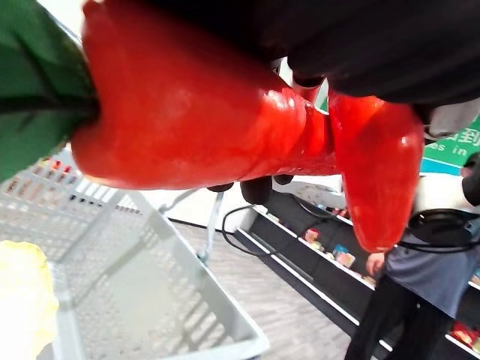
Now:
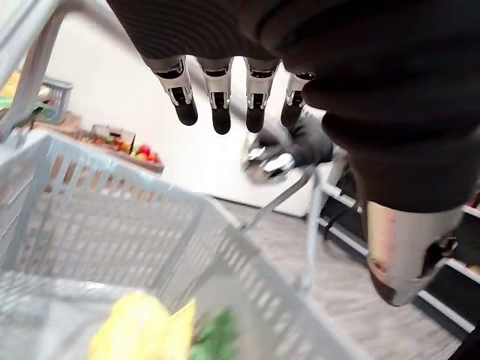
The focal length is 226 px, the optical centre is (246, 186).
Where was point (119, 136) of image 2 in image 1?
hidden
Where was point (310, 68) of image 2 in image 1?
moved
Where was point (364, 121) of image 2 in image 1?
moved
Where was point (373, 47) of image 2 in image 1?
on the gripper
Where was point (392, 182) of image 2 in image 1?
moved
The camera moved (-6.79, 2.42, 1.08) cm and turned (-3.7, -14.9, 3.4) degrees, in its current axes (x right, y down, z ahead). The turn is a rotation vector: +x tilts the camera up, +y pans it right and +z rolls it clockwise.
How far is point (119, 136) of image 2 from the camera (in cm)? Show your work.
In image 1: hidden, so can't triangulate
Depth by eye ≈ 137.3 cm
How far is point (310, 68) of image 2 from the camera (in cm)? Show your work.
In image 1: it moved, so can't triangulate
Depth by eye ≈ 7.4 cm
